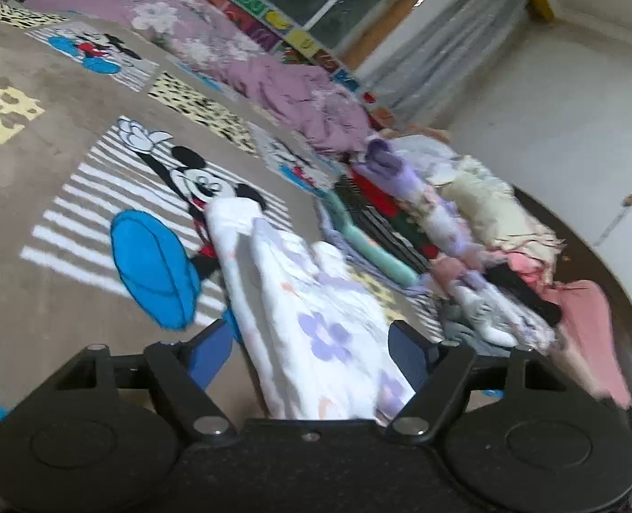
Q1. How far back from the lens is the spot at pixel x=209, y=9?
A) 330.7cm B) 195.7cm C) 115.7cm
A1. C)

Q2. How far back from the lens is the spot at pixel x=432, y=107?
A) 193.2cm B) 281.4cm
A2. A)

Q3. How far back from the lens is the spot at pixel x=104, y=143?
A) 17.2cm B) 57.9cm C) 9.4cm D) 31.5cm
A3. D)

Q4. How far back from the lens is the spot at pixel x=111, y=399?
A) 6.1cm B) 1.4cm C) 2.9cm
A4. A)

